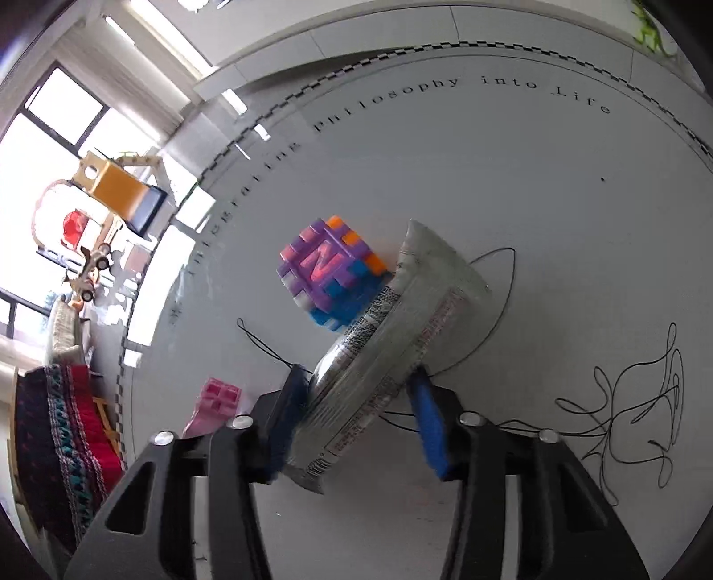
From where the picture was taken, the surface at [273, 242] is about 7.9in away.
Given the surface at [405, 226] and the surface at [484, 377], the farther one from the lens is the surface at [405, 226].
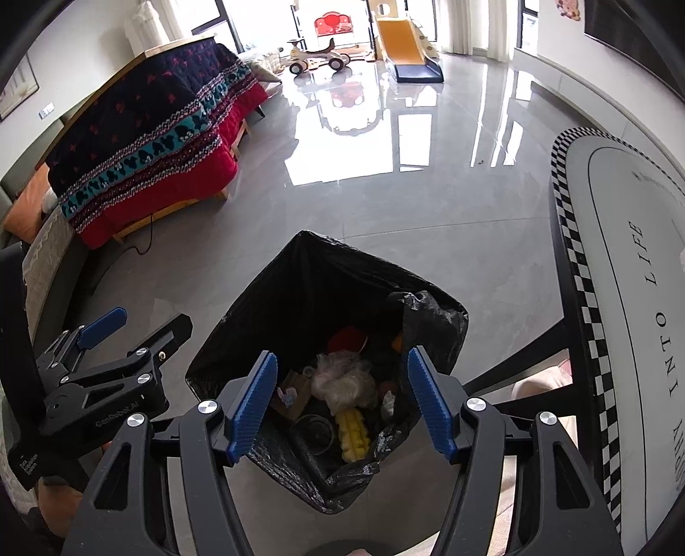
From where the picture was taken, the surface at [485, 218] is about 27.2in away.
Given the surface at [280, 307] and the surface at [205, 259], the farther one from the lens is the surface at [205, 259].
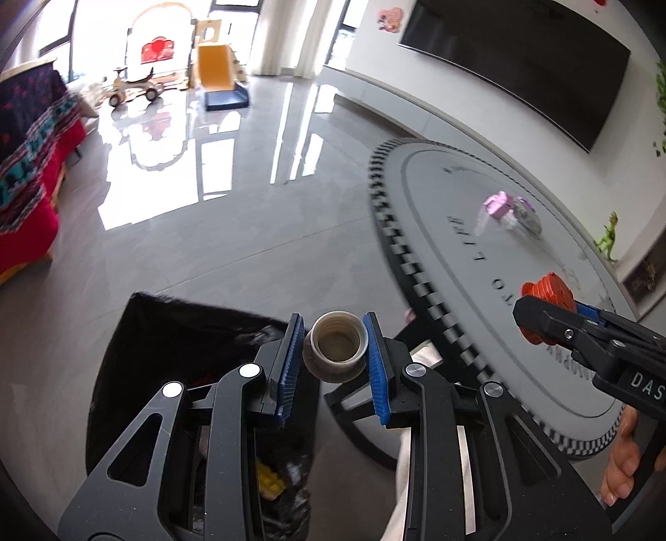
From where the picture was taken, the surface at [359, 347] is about 4.1in away.
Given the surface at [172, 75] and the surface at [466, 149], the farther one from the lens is the surface at [172, 75].
